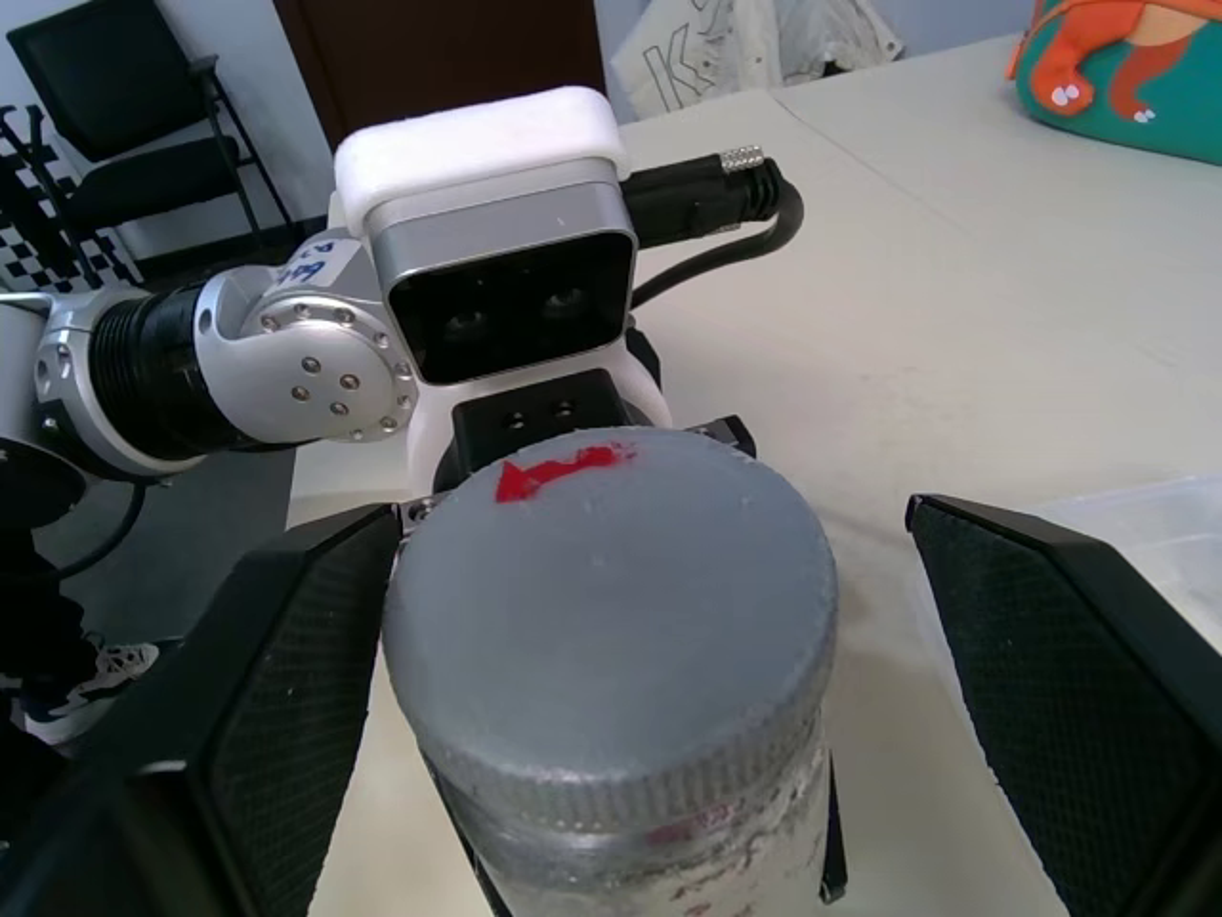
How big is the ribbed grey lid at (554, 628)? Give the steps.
Actual size ≈ 4.6 cm
Edges: (386, 628), (833, 628)
Size in the image = 833 − 386 = 447 px
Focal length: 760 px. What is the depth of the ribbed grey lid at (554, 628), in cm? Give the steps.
Depth = focal length × actual size ÷ size in the image = 760 × 4.6 ÷ 447 = 7.8 cm
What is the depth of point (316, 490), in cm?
34.5
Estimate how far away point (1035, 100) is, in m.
0.505
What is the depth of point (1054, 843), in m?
0.071
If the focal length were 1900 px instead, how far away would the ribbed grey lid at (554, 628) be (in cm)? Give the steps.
Depth = focal length × actual size ÷ size in the image = 1900 × 4.6 ÷ 447 = 19.6 cm
